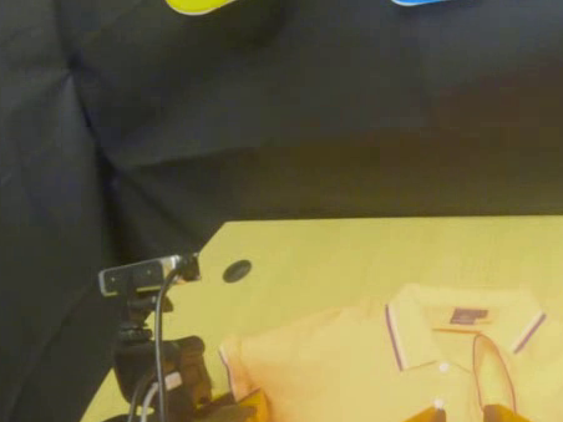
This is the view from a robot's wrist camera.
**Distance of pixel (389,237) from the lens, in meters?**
0.607 meters

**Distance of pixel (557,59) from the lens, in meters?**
0.346 meters

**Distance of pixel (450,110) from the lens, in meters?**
0.459 meters

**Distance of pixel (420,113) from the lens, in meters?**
0.485 meters

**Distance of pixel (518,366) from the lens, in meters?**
0.326 meters

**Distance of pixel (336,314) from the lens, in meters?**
0.482 meters

